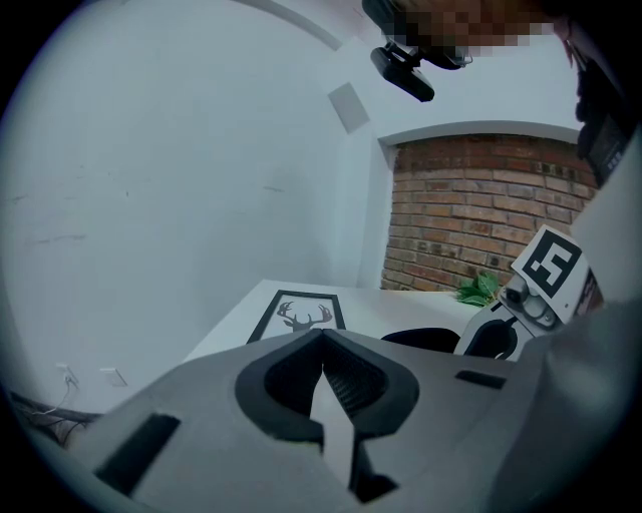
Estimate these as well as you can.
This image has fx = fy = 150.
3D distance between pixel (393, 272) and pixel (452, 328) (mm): 515
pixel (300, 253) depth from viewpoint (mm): 636
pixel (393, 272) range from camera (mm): 763
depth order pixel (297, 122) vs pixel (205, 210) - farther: pixel (297, 122)
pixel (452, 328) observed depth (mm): 261
